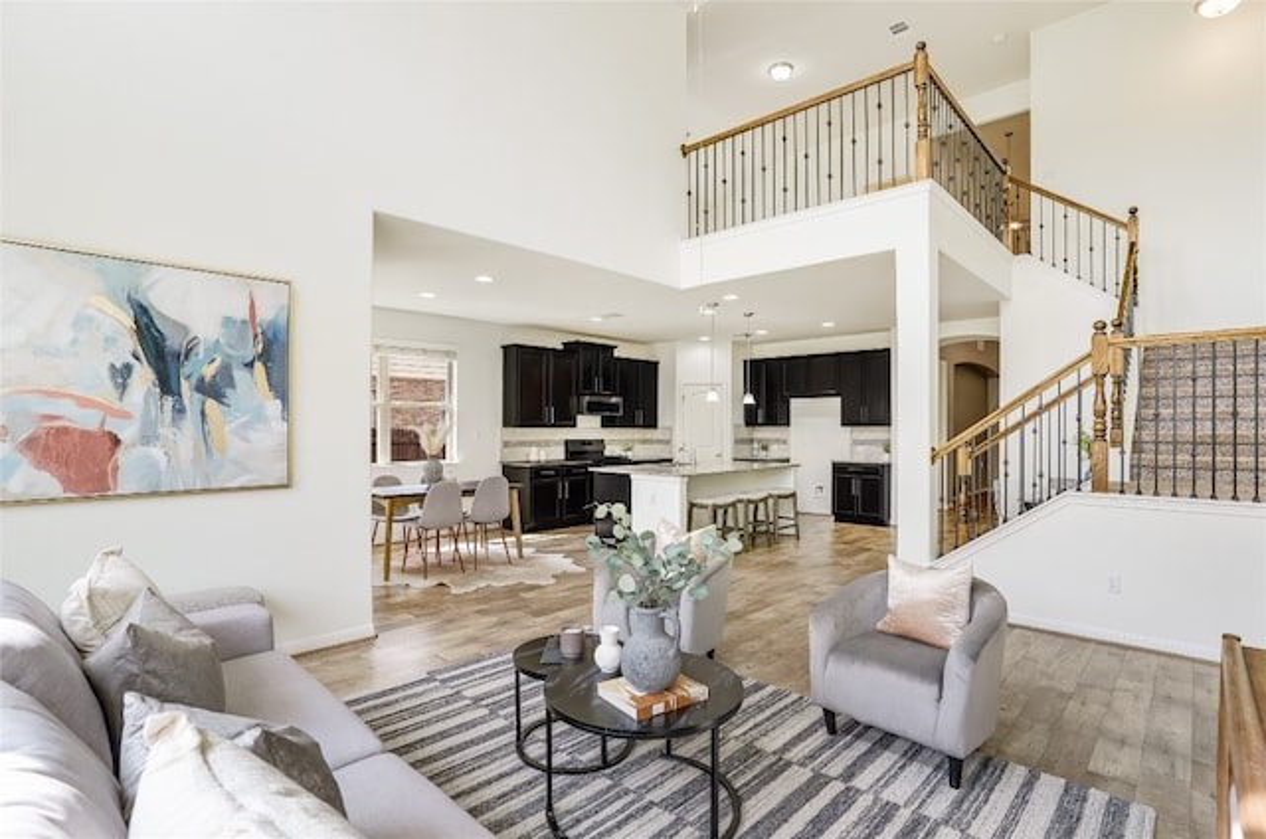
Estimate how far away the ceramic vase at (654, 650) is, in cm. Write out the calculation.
Edges: (650, 608), (650, 693)
True size: about 28.5 cm
Size in the image = 693 - 608 = 85 px
Focal length: about 630 px
Distance = focal length * true size / size in the image = 630 * 28.5 / 85 = 211.2 cm
